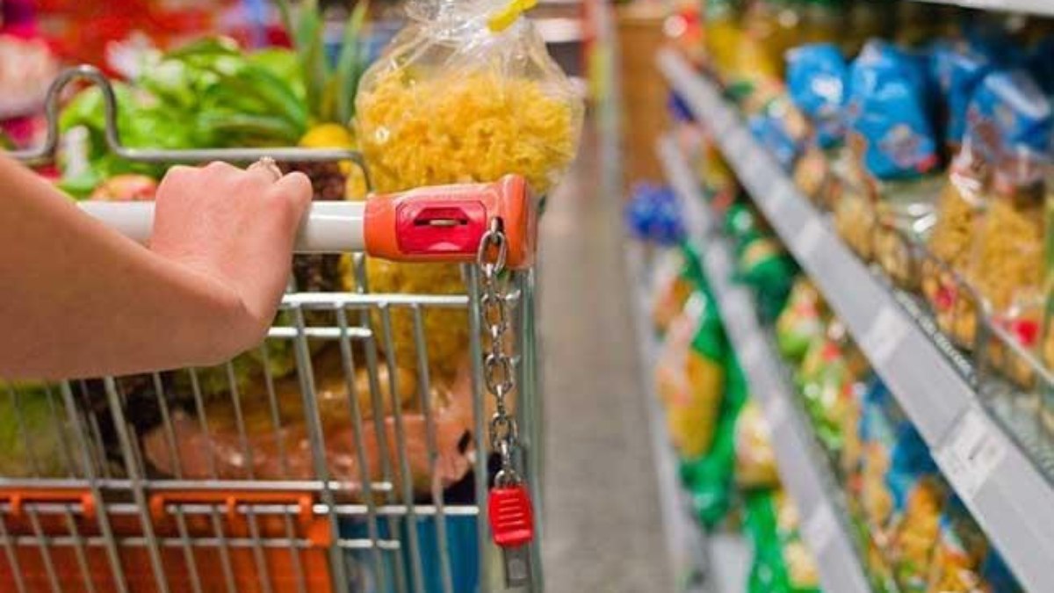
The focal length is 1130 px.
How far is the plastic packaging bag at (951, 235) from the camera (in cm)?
114.3
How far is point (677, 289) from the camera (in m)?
2.986
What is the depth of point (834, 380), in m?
1.570
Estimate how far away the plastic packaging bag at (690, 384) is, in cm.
233.2
